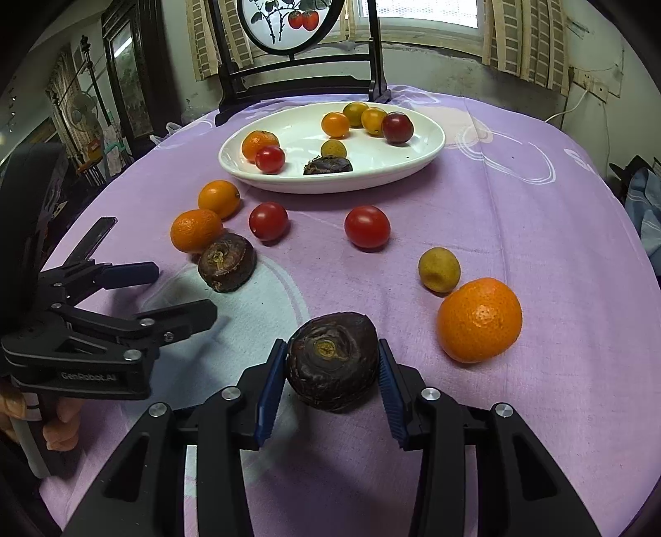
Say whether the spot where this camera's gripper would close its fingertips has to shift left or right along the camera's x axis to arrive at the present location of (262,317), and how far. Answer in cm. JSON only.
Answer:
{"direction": "left", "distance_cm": 4.4}

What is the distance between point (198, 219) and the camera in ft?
0.547

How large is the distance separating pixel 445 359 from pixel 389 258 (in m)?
0.077

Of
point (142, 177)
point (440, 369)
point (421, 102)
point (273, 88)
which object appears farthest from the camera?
point (273, 88)

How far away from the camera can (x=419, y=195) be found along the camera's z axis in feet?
0.685

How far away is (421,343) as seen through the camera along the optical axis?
0.131m

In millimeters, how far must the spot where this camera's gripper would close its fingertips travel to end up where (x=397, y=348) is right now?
35

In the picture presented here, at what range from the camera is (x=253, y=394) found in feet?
0.262

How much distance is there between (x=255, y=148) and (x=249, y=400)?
258 millimetres

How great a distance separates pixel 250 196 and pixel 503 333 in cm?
23.6

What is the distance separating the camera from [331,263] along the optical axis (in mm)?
172

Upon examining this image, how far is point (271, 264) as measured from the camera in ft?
0.581

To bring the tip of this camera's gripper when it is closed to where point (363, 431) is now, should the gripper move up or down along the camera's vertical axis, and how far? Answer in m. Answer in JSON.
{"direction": "down", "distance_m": 0.036}

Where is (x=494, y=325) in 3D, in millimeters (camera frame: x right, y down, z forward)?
(71, 19, 94)

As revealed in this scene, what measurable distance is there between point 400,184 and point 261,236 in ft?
0.445

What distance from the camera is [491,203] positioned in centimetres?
19.2

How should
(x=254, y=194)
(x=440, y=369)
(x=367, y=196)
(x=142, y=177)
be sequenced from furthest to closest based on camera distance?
(x=142, y=177), (x=254, y=194), (x=367, y=196), (x=440, y=369)

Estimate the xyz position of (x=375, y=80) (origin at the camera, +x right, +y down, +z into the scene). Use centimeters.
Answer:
(7.5, -34.6, 33.3)

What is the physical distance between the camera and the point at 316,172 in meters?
0.194

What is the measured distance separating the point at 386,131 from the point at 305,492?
327 millimetres

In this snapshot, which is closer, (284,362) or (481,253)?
(284,362)

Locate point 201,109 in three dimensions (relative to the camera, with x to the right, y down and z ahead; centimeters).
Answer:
(-80.3, -106.0, 115.2)

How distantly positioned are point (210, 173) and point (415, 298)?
0.290m

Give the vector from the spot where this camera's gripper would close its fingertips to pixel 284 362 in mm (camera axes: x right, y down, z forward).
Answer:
(-23, 0, -19)

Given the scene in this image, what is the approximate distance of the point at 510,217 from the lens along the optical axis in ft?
0.585

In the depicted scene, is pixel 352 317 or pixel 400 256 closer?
pixel 352 317

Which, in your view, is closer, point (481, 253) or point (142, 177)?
point (481, 253)
